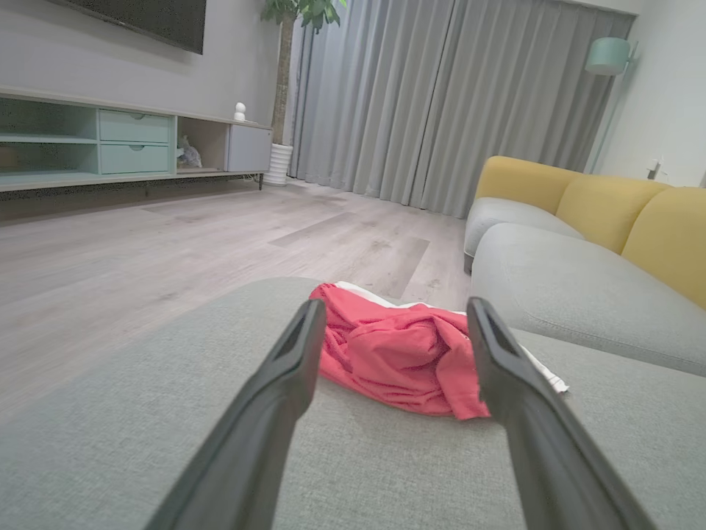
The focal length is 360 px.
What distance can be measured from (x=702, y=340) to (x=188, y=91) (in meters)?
2.89

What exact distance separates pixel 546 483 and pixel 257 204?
2.62 metres

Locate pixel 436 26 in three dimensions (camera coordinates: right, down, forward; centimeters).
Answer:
(75.5, -216.0, 323.5)

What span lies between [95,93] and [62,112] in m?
0.33

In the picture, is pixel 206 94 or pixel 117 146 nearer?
pixel 117 146

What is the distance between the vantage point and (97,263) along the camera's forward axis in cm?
132.0

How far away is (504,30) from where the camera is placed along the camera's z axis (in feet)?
10.12

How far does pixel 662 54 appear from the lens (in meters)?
2.15

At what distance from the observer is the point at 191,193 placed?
8.194ft

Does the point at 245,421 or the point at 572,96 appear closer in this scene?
the point at 245,421

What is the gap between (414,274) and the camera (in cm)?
173.8

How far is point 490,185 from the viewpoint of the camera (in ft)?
8.92

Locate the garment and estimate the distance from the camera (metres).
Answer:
[401,356], 0.260 metres

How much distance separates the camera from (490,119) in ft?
10.83

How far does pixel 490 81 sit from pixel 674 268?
2.76 m

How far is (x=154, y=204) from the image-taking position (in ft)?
6.94

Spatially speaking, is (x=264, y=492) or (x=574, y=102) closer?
(x=264, y=492)

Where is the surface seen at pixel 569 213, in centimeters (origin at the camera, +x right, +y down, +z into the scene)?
(140.1, -33.4, 219.2)
